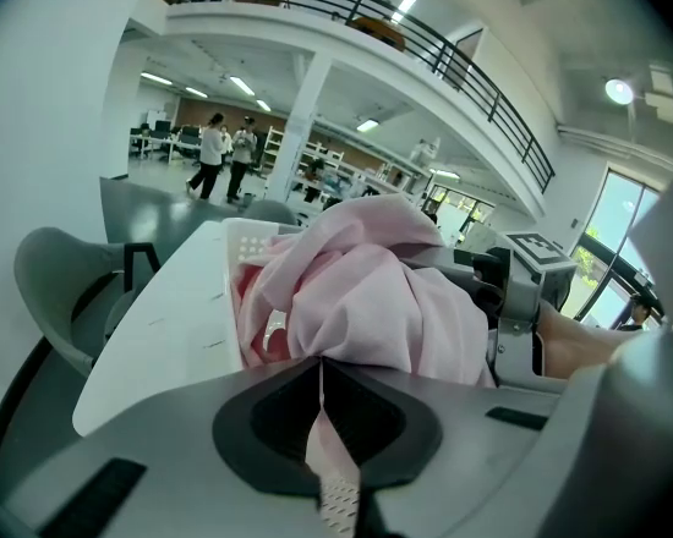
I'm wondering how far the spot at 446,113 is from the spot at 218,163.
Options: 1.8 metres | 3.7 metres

3.7 metres

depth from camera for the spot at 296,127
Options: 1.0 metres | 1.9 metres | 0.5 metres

1.9 metres

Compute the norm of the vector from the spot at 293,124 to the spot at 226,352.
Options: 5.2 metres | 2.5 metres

2.5 metres

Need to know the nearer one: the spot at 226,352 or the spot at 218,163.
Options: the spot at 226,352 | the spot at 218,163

the spot at 226,352

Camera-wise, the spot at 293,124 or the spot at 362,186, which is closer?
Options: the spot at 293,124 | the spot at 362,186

the spot at 293,124

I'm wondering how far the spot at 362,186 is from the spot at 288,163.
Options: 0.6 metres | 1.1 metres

1.1 metres

